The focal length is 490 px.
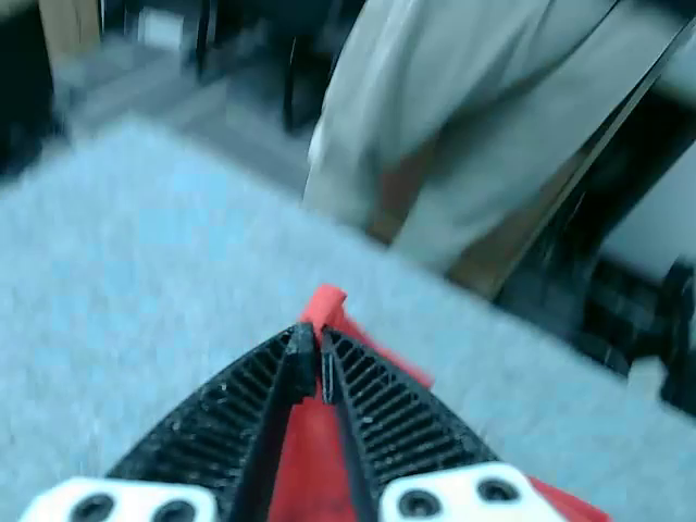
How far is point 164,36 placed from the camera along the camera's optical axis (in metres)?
2.34

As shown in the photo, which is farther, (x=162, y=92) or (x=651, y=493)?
(x=162, y=92)

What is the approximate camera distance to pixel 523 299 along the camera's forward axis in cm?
149.3

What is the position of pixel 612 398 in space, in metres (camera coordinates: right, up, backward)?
(0.292, -0.151, -0.523)

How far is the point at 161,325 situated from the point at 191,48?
2160 millimetres

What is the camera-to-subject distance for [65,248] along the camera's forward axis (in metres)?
0.51

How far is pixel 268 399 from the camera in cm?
10.4

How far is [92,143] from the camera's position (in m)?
0.63

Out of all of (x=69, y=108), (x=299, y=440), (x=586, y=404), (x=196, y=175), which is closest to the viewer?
(x=299, y=440)

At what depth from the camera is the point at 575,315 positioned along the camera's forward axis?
1.48 meters

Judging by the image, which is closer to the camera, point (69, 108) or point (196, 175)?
point (196, 175)

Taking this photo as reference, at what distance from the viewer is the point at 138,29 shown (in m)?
2.33

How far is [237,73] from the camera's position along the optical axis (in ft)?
7.32

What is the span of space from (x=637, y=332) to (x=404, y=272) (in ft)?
3.83

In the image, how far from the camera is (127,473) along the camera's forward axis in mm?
81

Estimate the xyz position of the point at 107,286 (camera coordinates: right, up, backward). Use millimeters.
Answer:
(-227, -31, -493)

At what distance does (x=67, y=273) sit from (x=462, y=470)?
50.6 cm

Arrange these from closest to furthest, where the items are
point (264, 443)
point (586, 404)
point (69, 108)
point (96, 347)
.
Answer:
1. point (264, 443)
2. point (96, 347)
3. point (586, 404)
4. point (69, 108)

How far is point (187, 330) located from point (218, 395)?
1.301 feet

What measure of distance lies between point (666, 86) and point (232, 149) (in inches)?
53.79

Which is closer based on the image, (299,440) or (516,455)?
(299,440)

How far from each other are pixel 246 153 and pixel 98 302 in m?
1.46

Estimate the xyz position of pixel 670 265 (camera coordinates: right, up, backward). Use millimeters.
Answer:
(965, -31, -1429)
